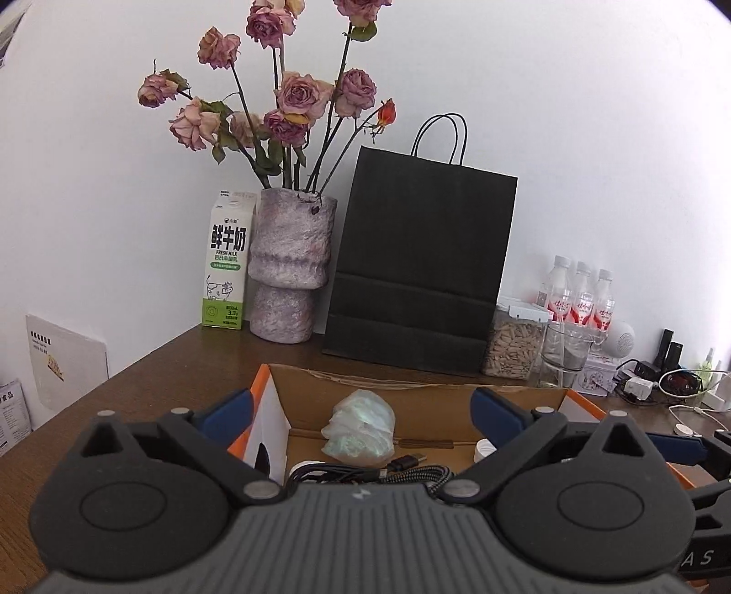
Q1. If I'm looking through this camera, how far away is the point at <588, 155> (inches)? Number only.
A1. 21.8

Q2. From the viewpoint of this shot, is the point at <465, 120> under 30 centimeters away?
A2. no

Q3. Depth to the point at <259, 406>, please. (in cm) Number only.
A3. 22.9

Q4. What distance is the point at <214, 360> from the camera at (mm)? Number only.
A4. 431

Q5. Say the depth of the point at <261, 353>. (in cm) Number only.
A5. 49.0

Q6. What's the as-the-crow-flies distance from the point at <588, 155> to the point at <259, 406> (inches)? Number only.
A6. 29.4

